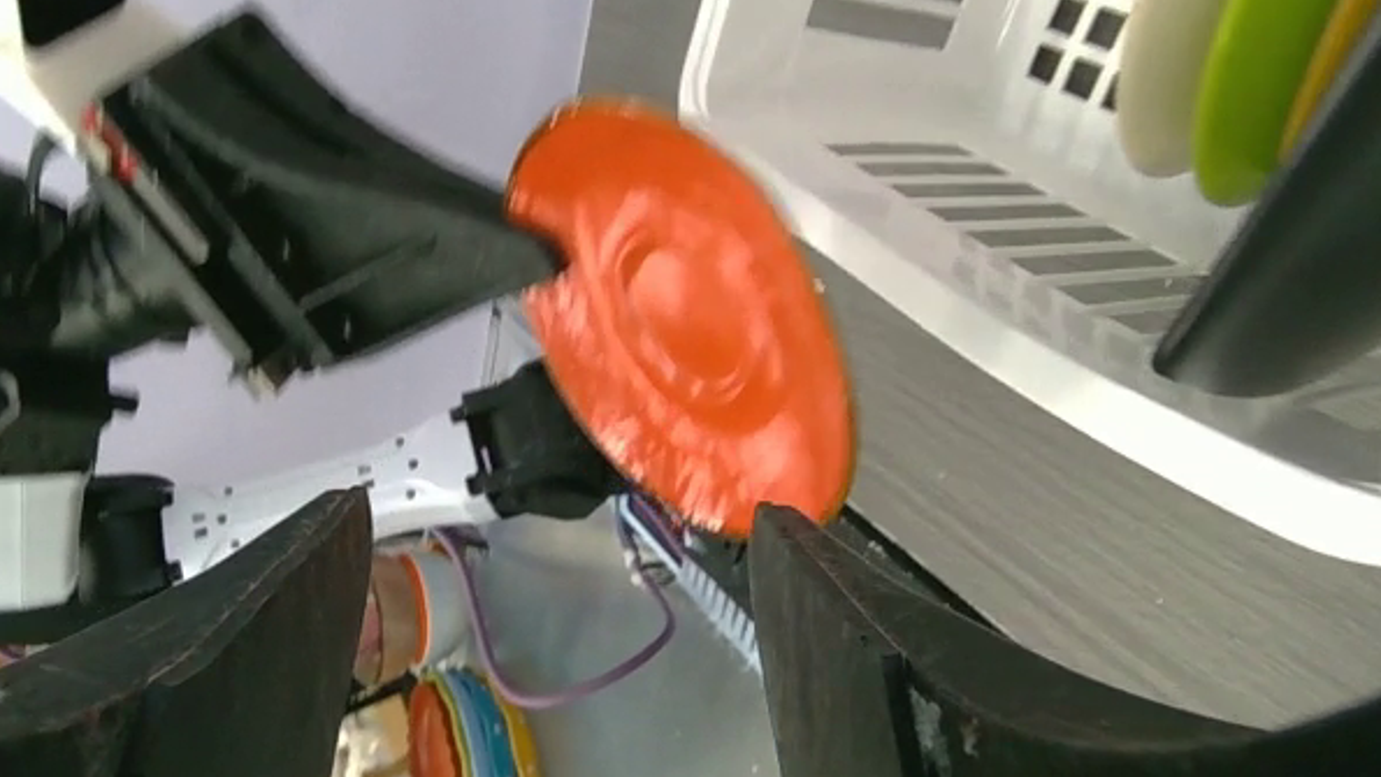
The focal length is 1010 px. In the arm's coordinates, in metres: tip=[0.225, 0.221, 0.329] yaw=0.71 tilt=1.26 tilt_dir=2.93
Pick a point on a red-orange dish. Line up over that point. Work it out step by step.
Red-orange dish: pixel (681, 314)
Going straight down, the gripper lands at: (1215, 462)
Offset right in the picture ≈ -0.075 m
Offset up in the picture ≈ 0.034 m
Picture right, in the arm's axes = (cos(yaw), sin(yaw)) = (cos(0.71), sin(0.71)) = (0.758, 0.652)
Picture up, in the arm's axes = (-sin(yaw), cos(yaw)) = (-0.652, 0.758)
Move = offset right × picture right + offset up × picture up = -0.075 × (0.758, 0.652) + 0.034 × (-0.652, 0.758) = (-0.079, -0.023) m
Target = tip + move = (0.225, 0.221) + (-0.079, -0.023) = (0.146, 0.198) m
Distance to move = √((-0.079)² + (-0.023)²) = 0.082 m
Lined up before the move (within 0.02 m)? 0.082 ≥ 0.02, so no
